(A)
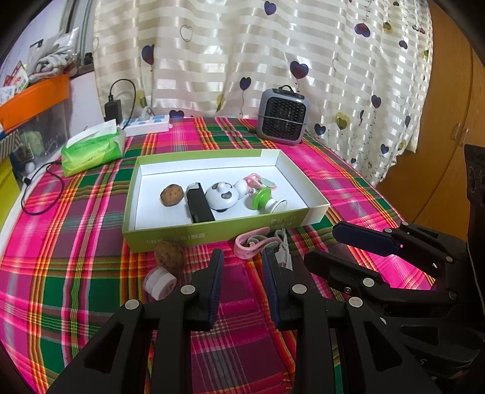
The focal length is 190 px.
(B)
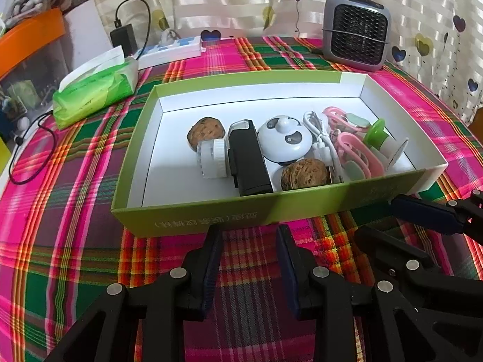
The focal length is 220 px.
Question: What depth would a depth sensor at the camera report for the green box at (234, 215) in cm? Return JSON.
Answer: {"value_cm": 11.8}

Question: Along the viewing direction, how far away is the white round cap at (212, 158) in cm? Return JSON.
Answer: {"value_cm": 13.7}

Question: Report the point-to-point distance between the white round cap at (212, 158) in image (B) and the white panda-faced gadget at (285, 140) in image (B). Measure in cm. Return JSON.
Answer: {"value_cm": 5.4}

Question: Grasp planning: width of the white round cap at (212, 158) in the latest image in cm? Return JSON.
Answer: {"value_cm": 1.8}

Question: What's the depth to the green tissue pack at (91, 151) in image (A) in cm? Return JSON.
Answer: {"value_cm": 25.1}

